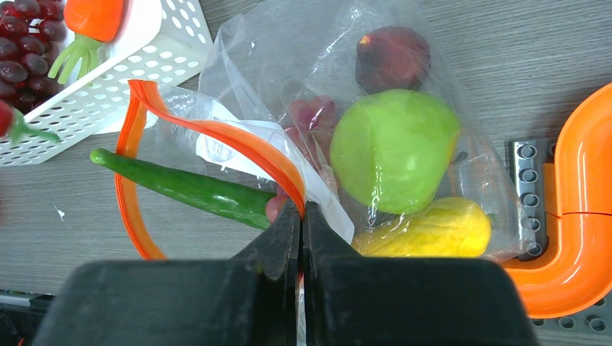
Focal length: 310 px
- further back: the point at column 512, row 108 or the point at column 250, row 69: The point at column 250, row 69.
- depth at the point at column 60, row 37: 12.9 in.
- deeper object, the point at column 59, row 96 vs the point at column 102, row 215: The point at column 102, row 215.
- depth at the point at column 509, row 159: 8.4 in.
- distance between the point at column 564, row 203 and the point at column 60, row 37: 18.5 in.
- depth of the point at column 564, row 203: 7.3 in.
- real distance the point at column 512, row 108 to the point at column 102, row 215: 15.8 in.
- straight-line distance the point at column 250, row 69 to the point at column 59, row 96: 5.7 in.
